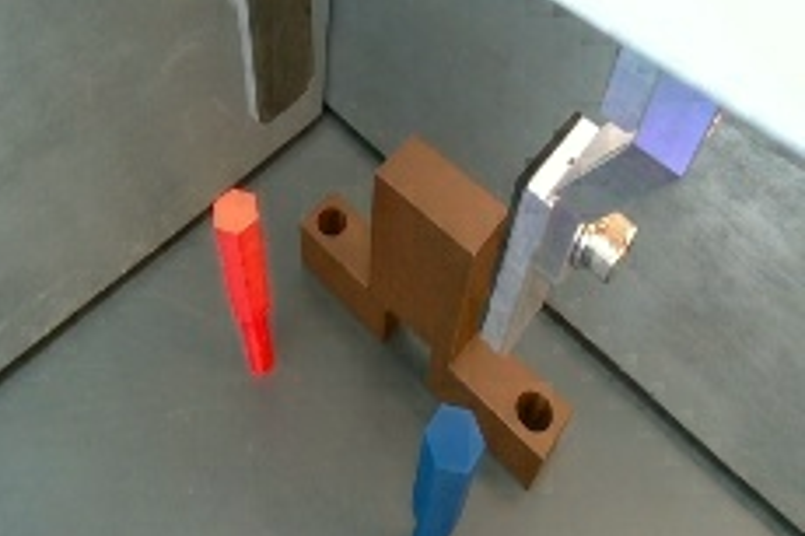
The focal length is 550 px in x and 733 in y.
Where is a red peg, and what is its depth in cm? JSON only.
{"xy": [236, 229], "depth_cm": 25.3}
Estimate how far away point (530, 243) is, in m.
0.116
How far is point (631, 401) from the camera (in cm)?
32.7
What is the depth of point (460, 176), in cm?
27.0
